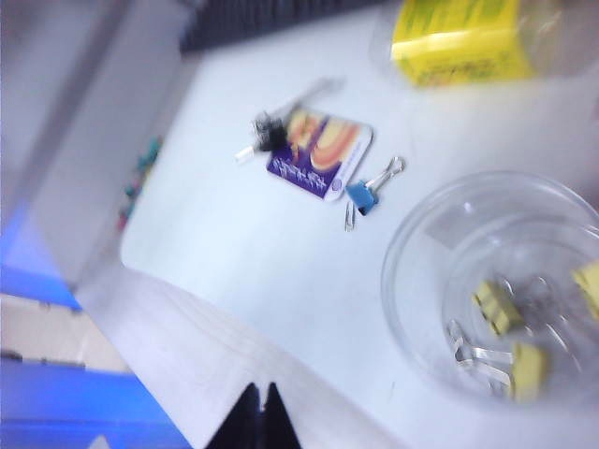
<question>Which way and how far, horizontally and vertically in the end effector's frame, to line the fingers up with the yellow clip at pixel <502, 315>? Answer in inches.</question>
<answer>right: 4.3 in, down: 3.0 in</answer>
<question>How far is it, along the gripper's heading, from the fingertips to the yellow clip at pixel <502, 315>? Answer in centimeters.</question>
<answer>10.5 cm</answer>
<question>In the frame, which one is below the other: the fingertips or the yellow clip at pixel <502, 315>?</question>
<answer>the fingertips</answer>
